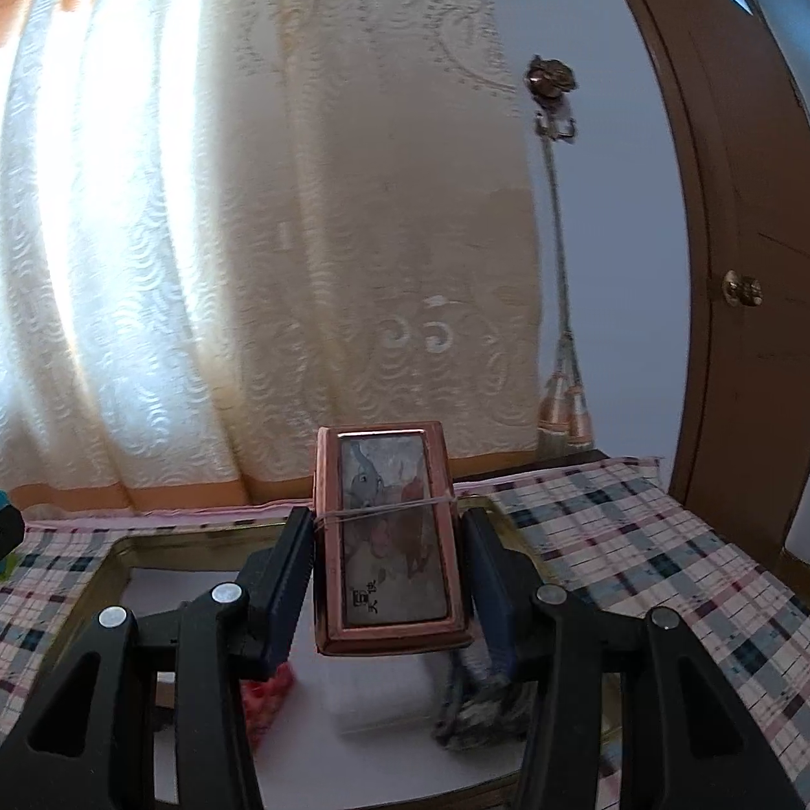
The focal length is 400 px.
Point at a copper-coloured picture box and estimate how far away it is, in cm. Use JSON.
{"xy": [390, 539], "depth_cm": 10.7}
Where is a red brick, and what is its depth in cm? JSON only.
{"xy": [265, 689], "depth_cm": 16.0}
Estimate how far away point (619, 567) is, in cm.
24.4
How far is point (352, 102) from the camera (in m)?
0.255
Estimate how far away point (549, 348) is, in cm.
42.8
